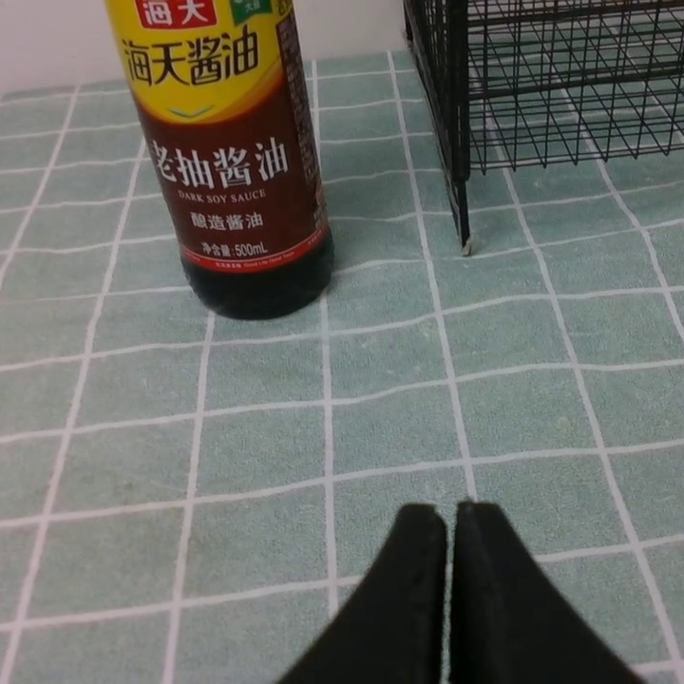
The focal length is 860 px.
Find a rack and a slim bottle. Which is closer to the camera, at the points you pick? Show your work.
Rack: at (572, 82), depth ~ 49.1 cm
Slim bottle: at (209, 50), depth ~ 27.1 cm
Compare the depths: 27.1 < 49.1
Answer: slim bottle
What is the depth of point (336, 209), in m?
0.41
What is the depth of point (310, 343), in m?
0.34
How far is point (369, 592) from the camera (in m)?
0.09
